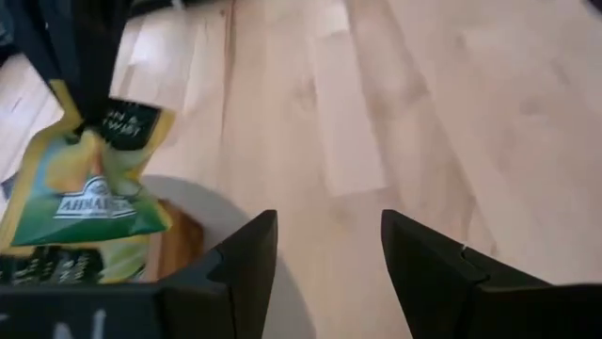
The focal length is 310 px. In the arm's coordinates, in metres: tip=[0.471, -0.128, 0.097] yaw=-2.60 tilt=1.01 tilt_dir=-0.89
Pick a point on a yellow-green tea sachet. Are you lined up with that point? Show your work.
Yellow-green tea sachet: at (89, 193)
Where the gripper would land if it went straight down: (355, 295)
Error right in the picture ~ -0.095 m
Error up in the picture ~ 0.016 m
Picture right, in the arm's axes = (cos(yaw), sin(yaw)) = (cos(-2.60), sin(-2.60)) = (-0.857, -0.516)
Picture up, in the arm's axes = (-sin(yaw), cos(yaw)) = (0.516, -0.857)
Move = error right * picture right + error up * picture up = -0.095 * (-0.857, -0.516) + 0.016 * (0.516, -0.857) = (0.090, 0.035) m
Goal = tip + move = (0.471, -0.128) + (0.090, 0.035) = (0.561, -0.093) m
Length of the move = sqrt(0.090**2 + 0.035**2) = 0.097 m
Lined up (within 0.02 m)? 0.097 >= 0.02, so no
